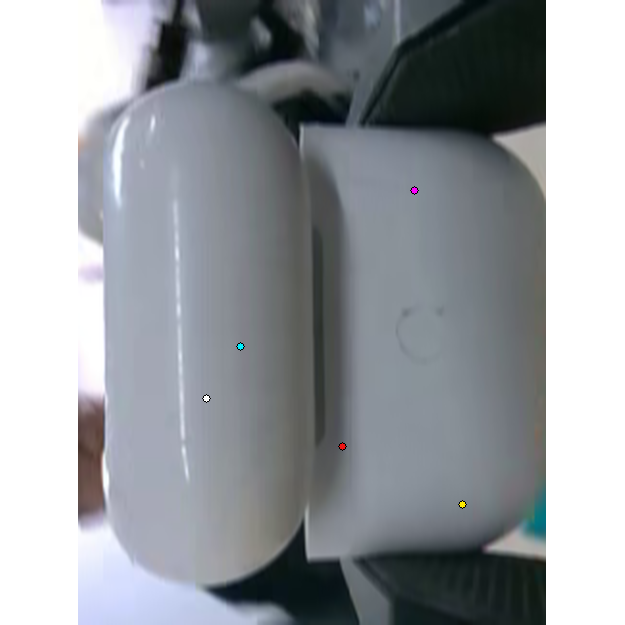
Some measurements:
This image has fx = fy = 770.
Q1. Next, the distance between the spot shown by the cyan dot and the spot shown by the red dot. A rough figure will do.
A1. My estimate is 0.02 metres.

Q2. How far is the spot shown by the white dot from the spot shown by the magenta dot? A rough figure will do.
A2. ~0.03 metres

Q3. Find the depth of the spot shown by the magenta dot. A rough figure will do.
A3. Its depth is about 0.09 metres.

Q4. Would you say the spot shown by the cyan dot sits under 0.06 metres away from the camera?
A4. nope

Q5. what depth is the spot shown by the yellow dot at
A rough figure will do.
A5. I'd say 0.09 metres.

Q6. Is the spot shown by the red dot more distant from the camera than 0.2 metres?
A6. nope

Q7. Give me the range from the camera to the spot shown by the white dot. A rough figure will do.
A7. It's roughly 0.08 metres from the lens.

